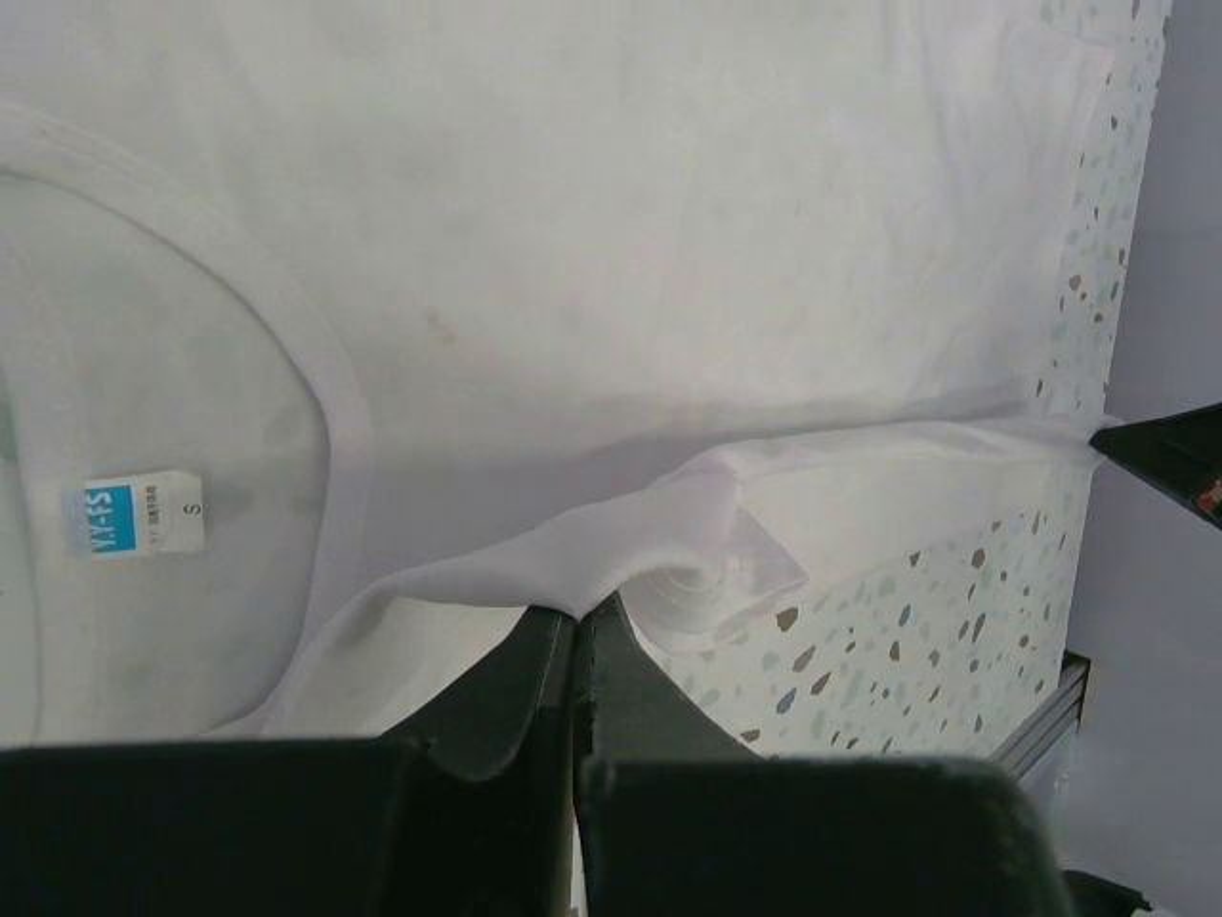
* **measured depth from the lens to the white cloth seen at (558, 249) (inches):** 10.3
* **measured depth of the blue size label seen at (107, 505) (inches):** 7.7
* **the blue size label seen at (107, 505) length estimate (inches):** 0.7
